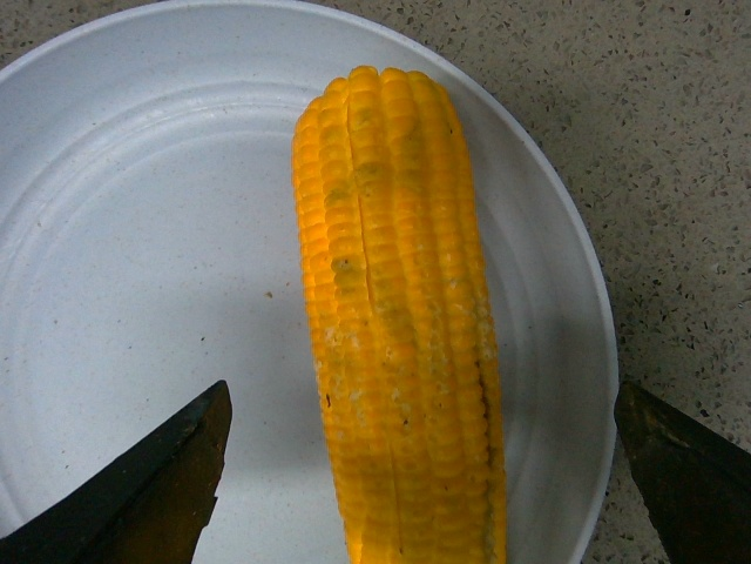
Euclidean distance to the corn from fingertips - 0.5 inches
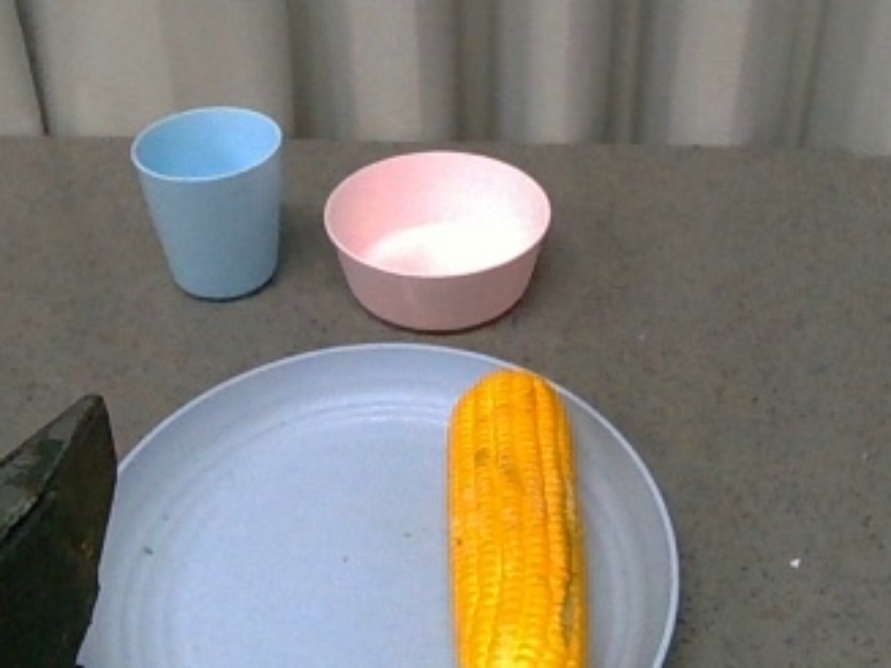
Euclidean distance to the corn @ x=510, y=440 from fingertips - 12.8 inches
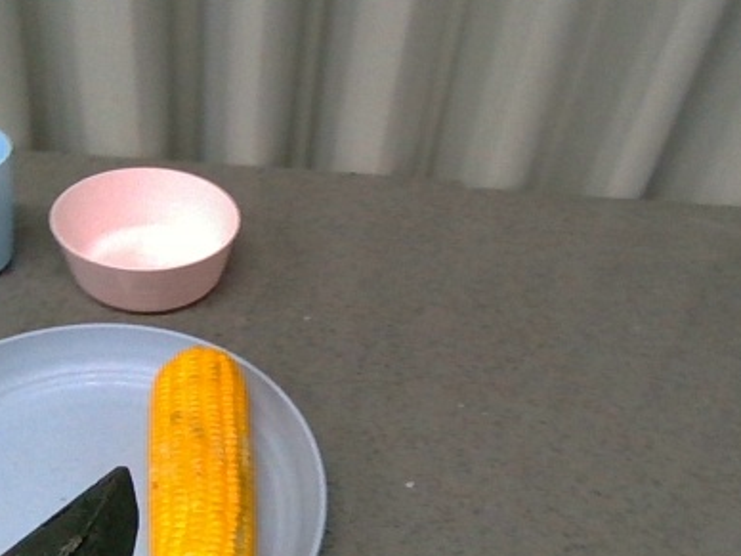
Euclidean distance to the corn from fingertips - 10.3 inches
